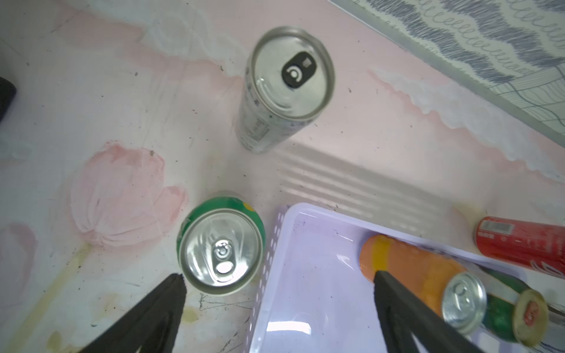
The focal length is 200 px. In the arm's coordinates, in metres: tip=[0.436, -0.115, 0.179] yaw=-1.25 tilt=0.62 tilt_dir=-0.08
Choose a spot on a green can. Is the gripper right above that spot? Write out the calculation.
Green can: at (220, 240)
Spot straight below the gripper: (261, 253)
Gap right in the image ≈ -0.028 m
Gap up in the image ≈ 0.011 m
Image right, in the arm's axes = (cos(yaw), sin(yaw)) = (cos(-1.25), sin(-1.25)) = (0.315, -0.949)
Image up, in the arm's axes = (-sin(yaw), cos(yaw)) = (0.949, 0.315)
Move = gap right × image right + gap up × image up = -0.028 × (0.315, -0.949) + 0.011 × (0.949, 0.315) = (0.002, 0.030) m
Target = tip + move = (0.436, -0.115) + (0.002, 0.030) = (0.438, -0.085) m
Distance to move = √(0.002² + 0.030²) = 0.030 m
Lined up (within 0.02 m)? 0.030 ≥ 0.02, so no
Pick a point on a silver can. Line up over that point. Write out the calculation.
Silver can: at (289, 70)
Spot straight below the gripper: (261, 253)
Gap right in the image ≈ 0.011 m
Gap up in the image ≈ 0.109 m
Image right, in the arm's axes = (cos(yaw), sin(yaw)) = (cos(-1.25), sin(-1.25)) = (0.315, -0.949)
Image up, in the arm's axes = (-sin(yaw), cos(yaw)) = (0.949, 0.315)
Move = gap right × image right + gap up × image up = 0.011 × (0.315, -0.949) + 0.109 × (0.949, 0.315) = (0.107, 0.024) m
Target = tip + move = (0.436, -0.115) + (0.107, 0.024) = (0.543, -0.091) m
Distance to move = √(0.107² + 0.024²) = 0.110 m
Already lined up (within 0.02 m)? 0.110 ≥ 0.02, so no
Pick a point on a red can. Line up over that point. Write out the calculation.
Red can: at (509, 239)
Spot straight below the gripper: (261, 253)
Gap right in the image ≈ 0.391 m
Gap up in the image ≈ -0.028 m, after correcting for the viewing angle (in raw pixels, the point is above the landing spot)
Image right, in the arm's axes = (cos(yaw), sin(yaw)) = (cos(-1.25), sin(-1.25)) = (0.315, -0.949)
Image up, in the arm's axes = (-sin(yaw), cos(yaw)) = (0.949, 0.315)
Move = gap right × image right + gap up × image up = 0.391 × (0.315, -0.949) + (-0.028) × (0.949, 0.315) = (0.097, -0.380) m
Target = tip + move = (0.436, -0.115) + (0.097, -0.380) = (0.533, -0.495) m
Distance to move = √(0.097² + (-0.380)²) = 0.392 m
Already lined up (within 0.02 m)? 0.392 ≥ 0.02, so no
